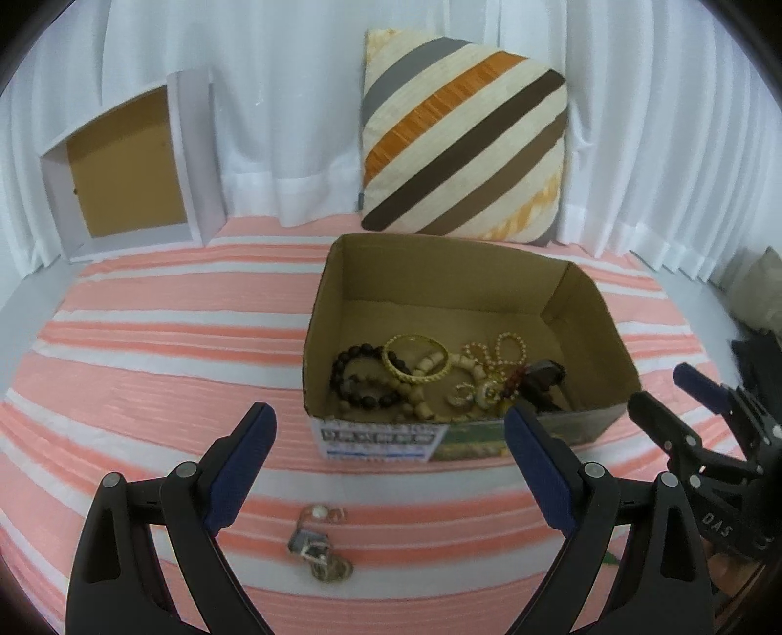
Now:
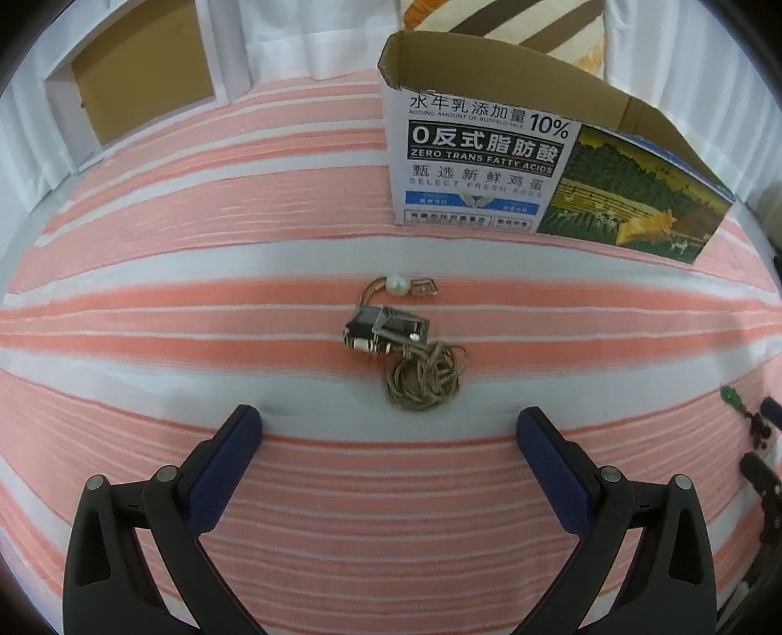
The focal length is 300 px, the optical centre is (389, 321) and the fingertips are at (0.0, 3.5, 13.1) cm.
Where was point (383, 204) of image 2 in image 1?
[314, 446]
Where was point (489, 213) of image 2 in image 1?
[387, 457]
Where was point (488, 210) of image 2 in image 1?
[386, 456]
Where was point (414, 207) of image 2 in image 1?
[333, 455]
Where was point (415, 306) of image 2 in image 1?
[331, 525]
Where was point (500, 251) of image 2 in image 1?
[392, 485]
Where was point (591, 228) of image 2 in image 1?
[474, 455]
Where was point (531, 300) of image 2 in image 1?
[409, 520]
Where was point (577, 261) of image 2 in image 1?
[457, 482]
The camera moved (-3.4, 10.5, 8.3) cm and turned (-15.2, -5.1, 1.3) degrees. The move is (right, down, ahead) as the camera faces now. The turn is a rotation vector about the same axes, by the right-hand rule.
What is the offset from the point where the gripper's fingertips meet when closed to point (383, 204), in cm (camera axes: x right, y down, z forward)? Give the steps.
Same point in image 1: (314, 446)
Lens distortion: too large to triangulate
Depth: about 17.2 cm
Right of the camera: about -0.4 cm
Down from the camera: about -7.1 cm
From the fingertips = (right, down, depth) - fingertips = (-0.4, -7.1, 17.2) - (0.0, 3.5, 13.1) = (-0.4, -10.6, 4.1) cm
If I closed now, would that point be between the fingertips? no
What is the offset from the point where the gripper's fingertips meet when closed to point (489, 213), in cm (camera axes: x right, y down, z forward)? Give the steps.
Same point in image 1: (387, 457)
Lens distortion: too large to triangulate
Depth: about 15.1 cm
Right of the camera: about 5.5 cm
Down from the camera: about -6.0 cm
From the fingertips = (right, down, depth) - fingertips = (5.5, -6.0, 15.1) - (0.0, 3.5, 13.1) = (5.5, -9.5, 2.0) cm
If I closed now, would that point be between the fingertips? no
